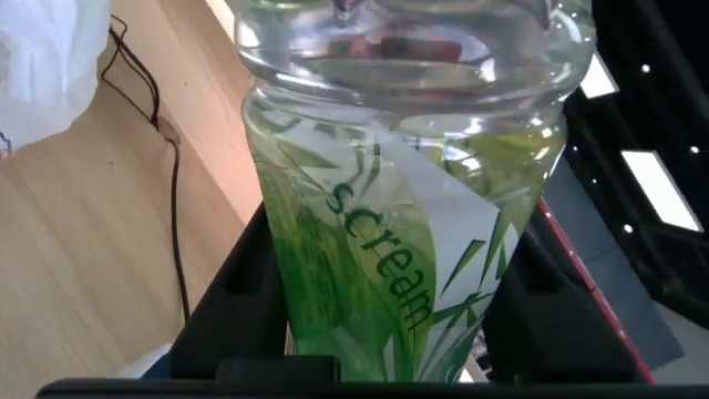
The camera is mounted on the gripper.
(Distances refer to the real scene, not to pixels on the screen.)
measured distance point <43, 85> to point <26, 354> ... 15.7 centimetres
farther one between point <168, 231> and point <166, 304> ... point <168, 231>
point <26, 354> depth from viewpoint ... 20.1 centimetres
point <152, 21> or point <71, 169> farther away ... point <152, 21>
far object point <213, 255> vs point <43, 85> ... point <213, 255>
